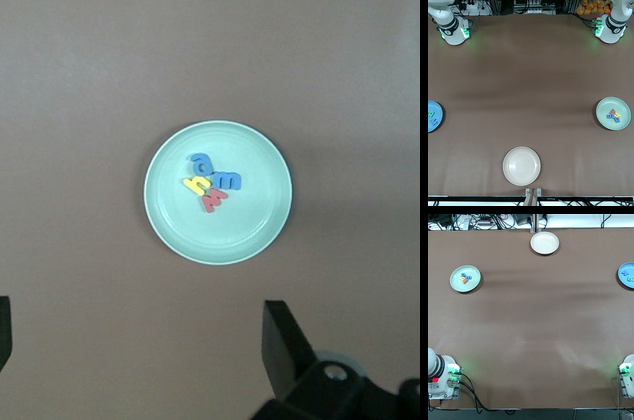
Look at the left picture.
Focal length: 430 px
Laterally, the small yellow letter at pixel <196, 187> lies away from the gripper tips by 2.1 inches right.
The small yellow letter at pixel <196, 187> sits 23.7 inches from the camera.
